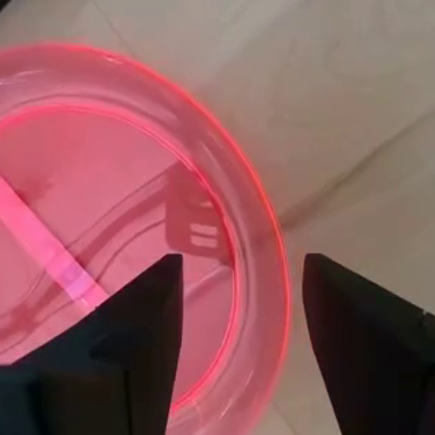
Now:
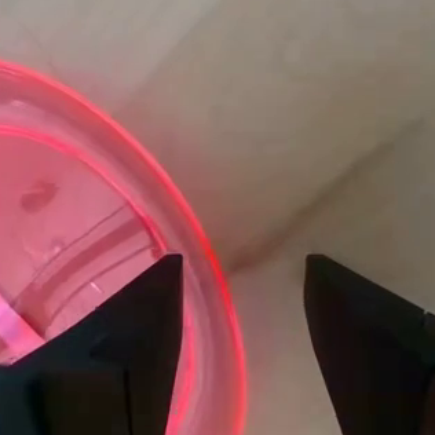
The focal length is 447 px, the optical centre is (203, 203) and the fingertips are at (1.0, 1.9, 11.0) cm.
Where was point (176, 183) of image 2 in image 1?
[238, 153]
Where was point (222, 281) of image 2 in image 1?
[278, 232]
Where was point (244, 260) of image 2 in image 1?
[290, 221]
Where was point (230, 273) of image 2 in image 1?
[278, 230]
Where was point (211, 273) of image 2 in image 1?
[267, 227]
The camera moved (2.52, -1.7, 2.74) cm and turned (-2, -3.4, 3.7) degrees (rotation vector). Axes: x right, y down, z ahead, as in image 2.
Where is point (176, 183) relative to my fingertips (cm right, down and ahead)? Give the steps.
Match in image 1: (238, 153)
Lens distortion: small
With the camera's turn undone = (238, 153) rotated by (2, 3.4, -3.7) degrees = (261, 134)
Disparity in x = 261 − 176 = 85 px
Pixels from centre = 261 − 203 = 58 px
Depth = (focal length × move right − pixels from centre × move ahead) ÷ disparity = (447 × 2.52 − 58 × 2.74) ÷ 85 = (1126.44 − 158.92) ÷ 85 = 967.52 ÷ 85 = 11.4 cm
Right of the camera = (x − centre x) × depth ÷ focal length = (176 − 203) × 11.4 ÷ 447 = -0.7 cm
Down from the camera = (y − centre y) × depth ÷ focal length = (183 − 203) × 11.4 ÷ 447 = -0.5 cm
From the fingertips = (right, down, depth) − fingertips = (-0.7, -0.5, 11.4) − (1.0, 1.9, 11.0) = (-1.7, -2.4, 0.4) cm
Between the fingers? no
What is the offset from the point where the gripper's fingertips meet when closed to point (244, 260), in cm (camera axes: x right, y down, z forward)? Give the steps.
Match in image 1: (290, 221)
Lens distortion: small
With the camera's turn undone = (290, 221) rotated by (2, 3.4, -3.7) degrees = (318, 199)
Disparity in x = 318 − 244 = 74 px
Pixels from centre = 318 − 203 = 115 px
Depth = (focal length × move right − pixels from centre × move ahead) ÷ disparity = (447 × 2.52 − 115 × 2.74) ÷ 74 = (1126.44 − 315.1) ÷ 74 = 811.34 ÷ 74 = 11.0 cm
Right of the camera = (x − centre x) × depth ÷ focal length = (244 − 203) × 11.0 ÷ 447 = 1.0 cm
Down from the camera = (y − centre y) × depth ÷ focal length = (260 − 203) × 11.0 ÷ 447 = 1.4 cm
From the fingertips = (right, down, depth) − fingertips = (1.0, 1.4, 11.0) − (1.0, 1.9, 11.0) = (0.0, -0.5, 0.0) cm
Between the fingers? yes
